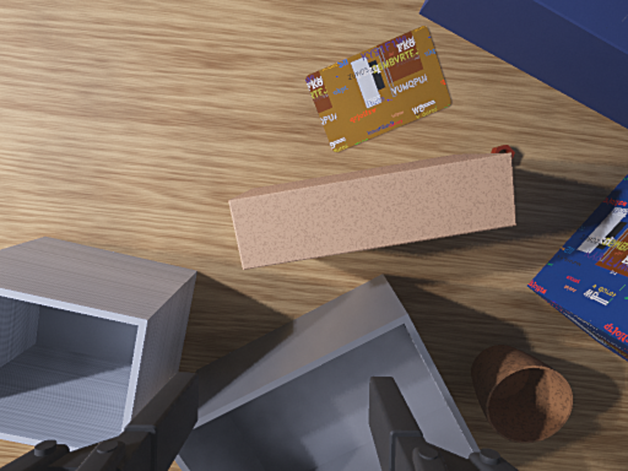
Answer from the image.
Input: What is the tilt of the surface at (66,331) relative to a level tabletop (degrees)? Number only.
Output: 0
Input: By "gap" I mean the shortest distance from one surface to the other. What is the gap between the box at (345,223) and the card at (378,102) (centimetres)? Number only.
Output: 1.5
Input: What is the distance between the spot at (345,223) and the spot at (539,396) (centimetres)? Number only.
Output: 21.4
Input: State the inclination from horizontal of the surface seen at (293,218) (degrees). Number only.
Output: 0
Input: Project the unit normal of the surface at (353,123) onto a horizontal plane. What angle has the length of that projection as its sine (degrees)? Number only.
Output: 0
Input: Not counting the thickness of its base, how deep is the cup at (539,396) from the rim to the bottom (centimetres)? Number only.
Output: 3.9
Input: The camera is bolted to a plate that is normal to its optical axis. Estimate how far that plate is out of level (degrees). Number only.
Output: 11
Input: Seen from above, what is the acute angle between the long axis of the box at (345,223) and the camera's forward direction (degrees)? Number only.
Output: 83
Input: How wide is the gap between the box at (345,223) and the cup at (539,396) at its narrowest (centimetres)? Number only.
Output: 10.5
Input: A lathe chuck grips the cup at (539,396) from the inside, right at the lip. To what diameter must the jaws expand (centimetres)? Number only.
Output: 5.5
